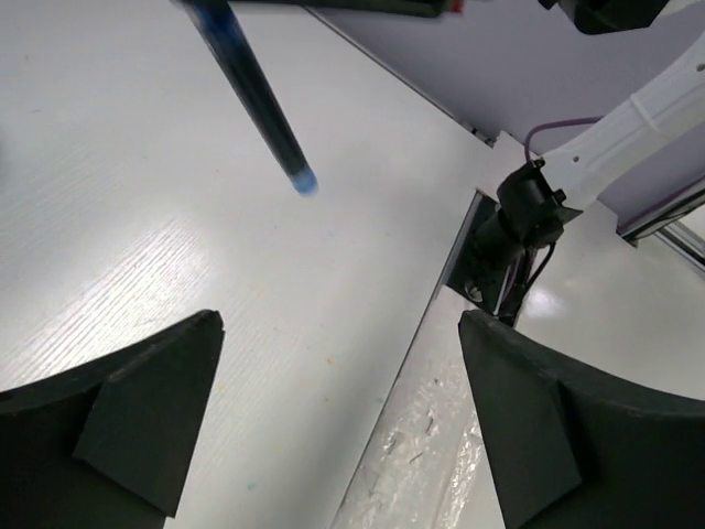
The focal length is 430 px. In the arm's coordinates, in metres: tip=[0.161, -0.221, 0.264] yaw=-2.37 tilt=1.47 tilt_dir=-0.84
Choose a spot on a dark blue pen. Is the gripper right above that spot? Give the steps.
Dark blue pen: at (216, 22)
Spot straight below the gripper: (226, 450)
Offset right in the picture: about -0.056 m
Offset up in the picture: about 0.028 m
Picture right, in the arm's axes = (cos(yaw), sin(yaw)) = (cos(-2.37), sin(-2.37)) = (-0.717, -0.697)
Picture up, in the arm's axes = (-sin(yaw), cos(yaw)) = (0.697, -0.717)
Move = offset right * picture right + offset up * picture up = -0.056 * (-0.717, -0.697) + 0.028 * (0.697, -0.717) = (0.060, 0.019) m
Target = tip + move = (0.161, -0.221) + (0.060, 0.019) = (0.221, -0.202) m
Length of the move = sqrt(0.060^2 + 0.019^2) = 0.063 m
Lined up (within 0.02 m)? 0.063 >= 0.02, so no
